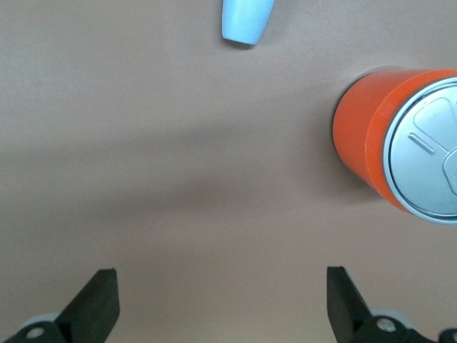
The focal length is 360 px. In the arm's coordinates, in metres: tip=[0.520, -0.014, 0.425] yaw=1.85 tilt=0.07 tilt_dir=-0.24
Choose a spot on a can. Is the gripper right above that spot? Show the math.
Can: pixel (440, 141)
Spot straight below the gripper: (246, 132)
Error right in the picture ≈ 0.215 m
Error up in the picture ≈ 0.018 m, ignoring height (the point only appears below the landing spot because of the viewpoint)
Picture right, in the arm's axes = (cos(yaw), sin(yaw)) = (cos(1.85), sin(1.85)) = (-0.276, 0.961)
Picture up, in the arm's axes = (-sin(yaw), cos(yaw)) = (-0.961, -0.276)
Move = error right × picture right + error up × picture up = 0.215 × (-0.276, 0.961) + 0.018 × (-0.961, -0.276) = (-0.077, 0.202) m
Goal = tip + move = (0.520, -0.014) + (-0.077, 0.202) = (0.443, 0.188) m
Length of the move = √((-0.077)² + 0.202²) = 0.216 m
Lined up (within 0.02 m)? 0.216 ≥ 0.02, so no
